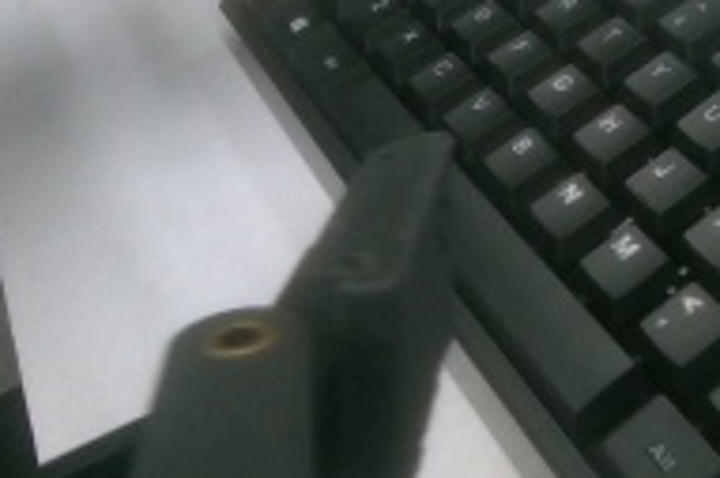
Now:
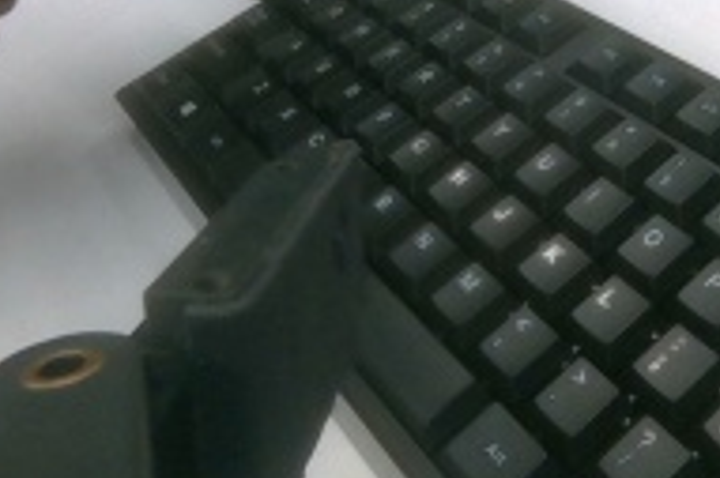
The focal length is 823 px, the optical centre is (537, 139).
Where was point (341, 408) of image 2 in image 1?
[471, 380]
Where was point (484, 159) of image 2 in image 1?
[639, 104]
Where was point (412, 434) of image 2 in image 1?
[558, 419]
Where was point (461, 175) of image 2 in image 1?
[612, 120]
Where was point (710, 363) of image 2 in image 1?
out of view
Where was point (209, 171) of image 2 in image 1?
[322, 94]
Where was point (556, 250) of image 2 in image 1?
out of view
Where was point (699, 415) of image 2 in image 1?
out of view
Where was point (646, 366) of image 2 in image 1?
out of view
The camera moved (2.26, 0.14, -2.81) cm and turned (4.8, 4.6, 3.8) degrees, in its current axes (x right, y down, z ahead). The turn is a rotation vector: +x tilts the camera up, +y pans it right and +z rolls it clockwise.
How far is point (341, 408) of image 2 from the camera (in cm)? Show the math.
Same point in image 1: (471, 380)
Lens distortion: small
Without the rotation = (471, 380) rotated by (-4.8, -4.6, -3.8) degrees = (420, 466)
Parallax in x = 420 − 341 = 79 px
Pixels from centre = 420 − 537 = -117 px
Depth = (focal length × move right − pixels from centre × move ahead) / parallax = (823 × 2.26 − (-117) × (-2.81)) / 79 = (1859.98 − 328.77) / 79 = 1531.21 / 79 = 19.4 cm
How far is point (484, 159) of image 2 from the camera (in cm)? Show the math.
Same point in image 1: (639, 104)
Lens distortion: small
Without the rotation = (639, 104) rotated by (-4.8, -4.6, -3.8) degrees = (572, 169)
Parallax in x = 572 − 484 = 88 px
Pixels from centre = 572 − 537 = 35 px
Depth = (focal length × move right − pixels from centre × move ahead) / parallax = (823 × 2.26 − 35 × (-2.81)) / 88 = (1859.98 − (-98.35)) / 88 = 1958.33 / 88 = 22.3 cm
